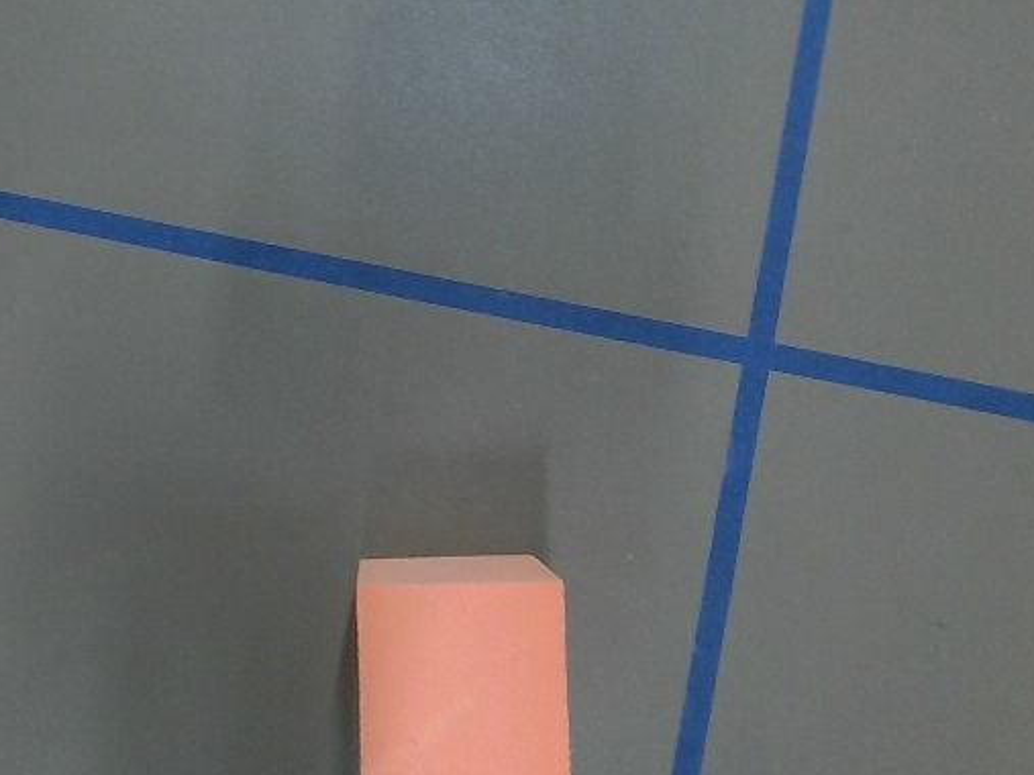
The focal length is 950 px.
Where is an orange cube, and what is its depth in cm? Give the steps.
Location: (461, 633)
Endpoints: (360, 677), (566, 671)
Size in pixels = sqrt((566 - 360)^2 + (677 - 671)^2) = 206 px
Real size ≈ 6.1 cm
Depth = focal length * real size / size in pixels = 950 * 6.1 / 206 = 28.1 cm
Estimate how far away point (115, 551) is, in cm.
34.3
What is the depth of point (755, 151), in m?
0.35
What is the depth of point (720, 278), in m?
0.35
